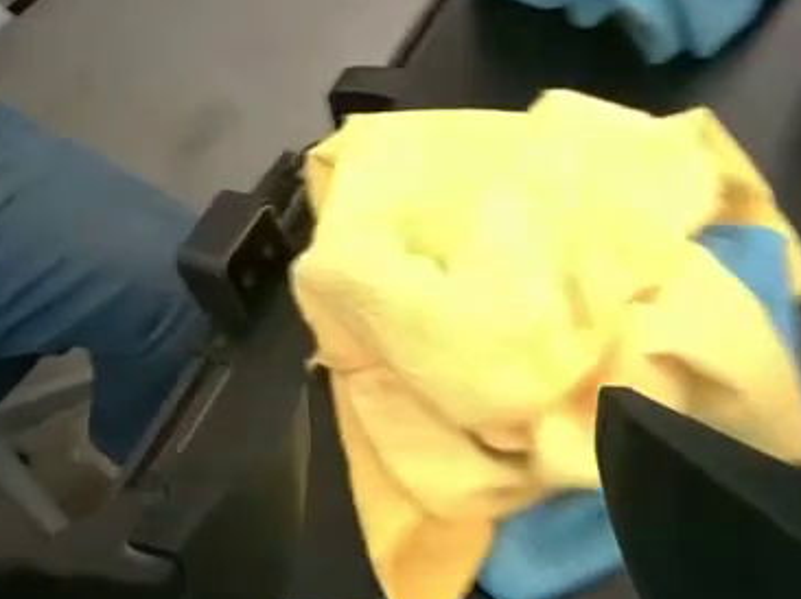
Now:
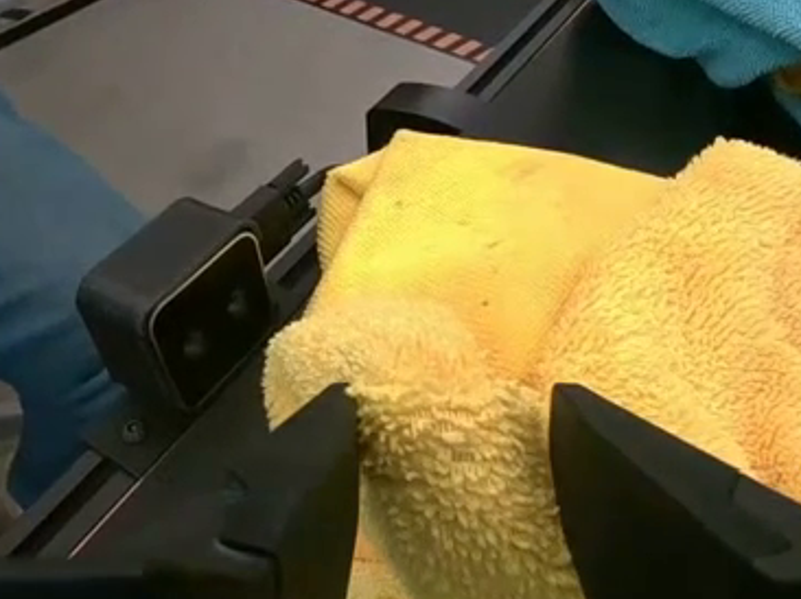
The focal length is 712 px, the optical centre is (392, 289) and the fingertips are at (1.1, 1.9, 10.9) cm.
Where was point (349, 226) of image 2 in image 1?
[327, 186]
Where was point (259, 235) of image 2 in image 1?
[274, 205]
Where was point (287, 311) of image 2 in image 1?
[298, 248]
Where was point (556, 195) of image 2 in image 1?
[464, 141]
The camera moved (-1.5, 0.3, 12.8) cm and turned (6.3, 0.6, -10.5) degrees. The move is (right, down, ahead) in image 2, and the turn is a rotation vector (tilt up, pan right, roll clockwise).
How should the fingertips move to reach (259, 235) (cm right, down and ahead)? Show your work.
Match in image 1: (274, 205)
Lens distortion: small, but the shift is too small to rely on once the turn is undone
Depth ≈ 20.4 cm
Right of the camera = (x - centre x) × depth / focal length = (259 - 392) × 20.4 / 712 = -3.8 cm
Down from the camera = (y - centre y) × depth / focal length = (235 - 289) × 20.4 / 712 = -1.5 cm
From the fingertips = (right, down, depth) - fingertips = (-3.8, -1.5, 20.4) - (1.1, 1.9, 10.9) = (-4.9, -3.4, 9.5) cm
Would the fingertips close on that exact spot? no
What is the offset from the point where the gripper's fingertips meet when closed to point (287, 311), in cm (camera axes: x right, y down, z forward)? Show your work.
Match in image 1: (298, 248)
Lens distortion: small
Corrected for the turn = (298, 248) rotated by (-6.3, -0.6, 10.5) degrees = (292, 309)
Shift in x = 292 - 287 = 5 px, too small to triangulate
Depth ≈ 23.2 cm
Right of the camera = (x - centre x) × depth / focal length = (287 - 392) × 23.2 / 712 = -3.4 cm
Down from the camera = (y - centre y) × depth / focal length = (311 - 289) × 23.2 / 712 = 0.7 cm
From the fingertips = (right, down, depth) - fingertips = (-3.4, 0.7, 23.2) - (1.1, 1.9, 10.9) = (-4.5, -1.2, 12.3) cm
Would the fingertips close on that exact spot? no
